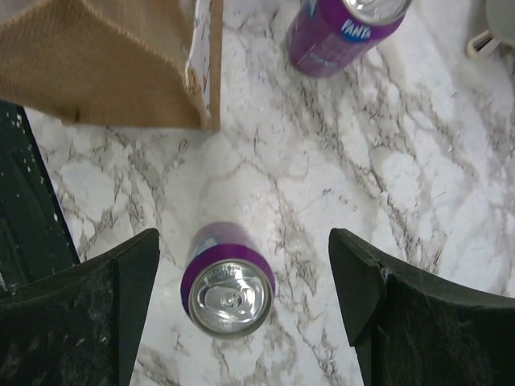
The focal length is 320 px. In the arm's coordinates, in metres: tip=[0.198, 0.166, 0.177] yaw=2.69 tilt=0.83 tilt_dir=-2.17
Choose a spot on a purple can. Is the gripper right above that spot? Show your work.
Purple can: pixel (228, 285)
Spot straight below the gripper: (222, 203)
Gap right in the image: about -0.004 m
Gap up in the image: about -0.041 m
Image right, in the arm's axes = (cos(yaw), sin(yaw)) = (cos(2.69), sin(2.69)) = (-0.900, 0.436)
Image up, in the arm's axes = (-sin(yaw), cos(yaw)) = (-0.436, -0.900)
Move = gap right * image right + gap up * image up = -0.004 * (-0.900, 0.436) + (-0.041) * (-0.436, -0.900) = (0.021, 0.035) m
Goal = tip + move = (0.198, 0.166) + (0.021, 0.035) = (0.219, 0.201) m
Length of the move = sqrt(0.021^2 + 0.035^2) = 0.041 m
Lined up (within 0.02 m)? 0.041 >= 0.02, so no
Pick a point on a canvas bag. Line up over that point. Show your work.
Canvas bag: pixel (97, 62)
Spot straight below the gripper: (222, 203)
Gap right in the image: about -0.075 m
Gap up in the image: about 0.089 m
Image right, in the arm's axes = (cos(yaw), sin(yaw)) = (cos(2.69), sin(2.69)) = (-0.900, 0.436)
Image up, in the arm's axes = (-sin(yaw), cos(yaw)) = (-0.436, -0.900)
Move = gap right * image right + gap up * image up = -0.075 * (-0.900, 0.436) + 0.089 * (-0.436, -0.900) = (0.029, -0.113) m
Goal = tip + move = (0.198, 0.166) + (0.029, -0.113) = (0.227, 0.053) m
Length of the move = sqrt(0.029^2 + (-0.113)^2) = 0.117 m
Lined up before the move (within 0.02 m)? 0.117 >= 0.02, so no
